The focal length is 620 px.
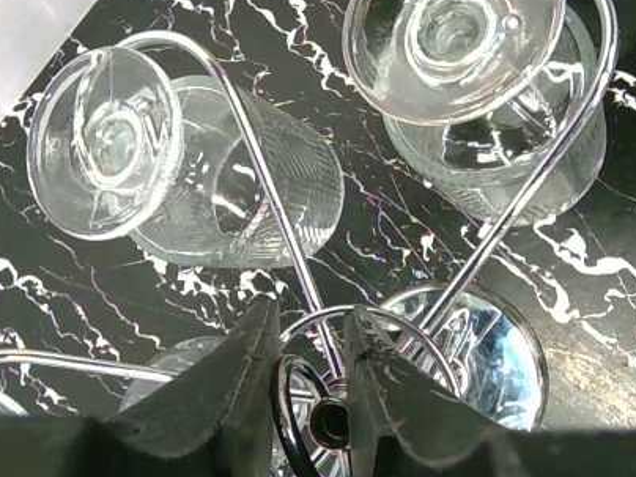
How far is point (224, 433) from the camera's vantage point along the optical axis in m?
0.069

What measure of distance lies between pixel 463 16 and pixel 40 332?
51.8 cm

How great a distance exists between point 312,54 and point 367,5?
392 mm

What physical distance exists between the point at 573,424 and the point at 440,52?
0.362 m

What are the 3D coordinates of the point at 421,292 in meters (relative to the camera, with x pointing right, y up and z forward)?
(0.079, -0.041, 0.469)

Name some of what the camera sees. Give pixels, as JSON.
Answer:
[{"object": "post", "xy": [334, 422]}]

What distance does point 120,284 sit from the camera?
548 mm

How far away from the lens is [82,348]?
546 mm

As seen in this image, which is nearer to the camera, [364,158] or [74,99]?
[74,99]

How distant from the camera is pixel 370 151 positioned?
0.511 metres

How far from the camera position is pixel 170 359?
0.516m

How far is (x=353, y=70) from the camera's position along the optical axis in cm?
16.2

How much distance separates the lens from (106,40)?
1.975 feet

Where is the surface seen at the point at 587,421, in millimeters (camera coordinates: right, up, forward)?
(191, -129, 432)

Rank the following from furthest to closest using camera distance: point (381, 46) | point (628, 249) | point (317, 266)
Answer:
point (317, 266) > point (628, 249) > point (381, 46)

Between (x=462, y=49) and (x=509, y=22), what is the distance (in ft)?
0.042

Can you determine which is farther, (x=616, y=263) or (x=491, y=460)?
(x=616, y=263)

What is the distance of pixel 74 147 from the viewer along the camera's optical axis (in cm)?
18.1
